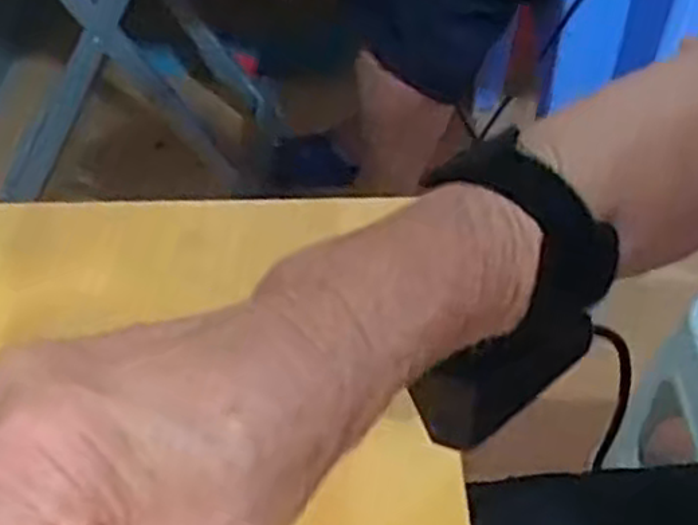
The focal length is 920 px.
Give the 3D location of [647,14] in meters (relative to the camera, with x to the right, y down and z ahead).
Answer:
(0.265, -0.221, 0.789)

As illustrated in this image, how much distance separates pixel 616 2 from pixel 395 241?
2.056 ft

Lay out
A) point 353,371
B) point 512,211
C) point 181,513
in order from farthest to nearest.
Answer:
point 512,211 → point 353,371 → point 181,513

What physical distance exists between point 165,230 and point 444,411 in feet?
0.63

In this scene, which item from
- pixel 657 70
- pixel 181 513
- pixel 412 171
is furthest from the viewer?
pixel 412 171

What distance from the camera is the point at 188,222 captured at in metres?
0.45

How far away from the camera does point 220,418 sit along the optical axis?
0.21m

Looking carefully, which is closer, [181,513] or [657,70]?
[181,513]

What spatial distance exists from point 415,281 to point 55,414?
0.10 m

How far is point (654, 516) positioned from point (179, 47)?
94.3cm

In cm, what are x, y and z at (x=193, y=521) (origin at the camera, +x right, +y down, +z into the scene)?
(-3.4, 5.7, 20.6)

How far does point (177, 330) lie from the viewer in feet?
0.74

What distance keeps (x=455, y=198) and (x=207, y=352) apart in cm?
9.3

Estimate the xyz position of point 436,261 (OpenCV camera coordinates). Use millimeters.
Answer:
(24, 0, 248)

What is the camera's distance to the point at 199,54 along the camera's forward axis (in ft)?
4.05

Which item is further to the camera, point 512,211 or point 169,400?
point 512,211

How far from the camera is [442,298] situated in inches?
9.59

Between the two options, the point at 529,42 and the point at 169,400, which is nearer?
the point at 169,400

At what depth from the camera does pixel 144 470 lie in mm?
198

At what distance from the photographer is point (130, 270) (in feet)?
1.42

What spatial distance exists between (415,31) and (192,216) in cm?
51.5

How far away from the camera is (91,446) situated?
19.2 cm

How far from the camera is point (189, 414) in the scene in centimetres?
20.5
